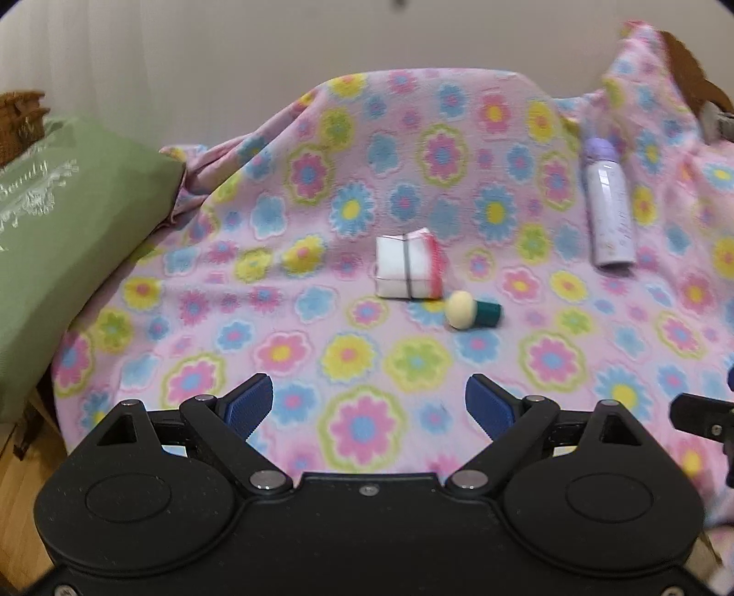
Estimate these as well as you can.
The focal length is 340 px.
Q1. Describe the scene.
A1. A pink cloth printed with colorful flowers is draped over a surface and up against something behind it. A small white and red packet, a small cream and dark green item, and a pale bottle with a purple cap rest on it. A green cushion leans at the left, and black gripper fingers show at the bottom.

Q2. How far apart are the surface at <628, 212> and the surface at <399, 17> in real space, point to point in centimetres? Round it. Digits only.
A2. 42

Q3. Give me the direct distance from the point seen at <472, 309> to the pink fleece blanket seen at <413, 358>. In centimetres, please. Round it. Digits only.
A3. 8

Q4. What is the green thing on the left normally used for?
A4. Resting or leaning on

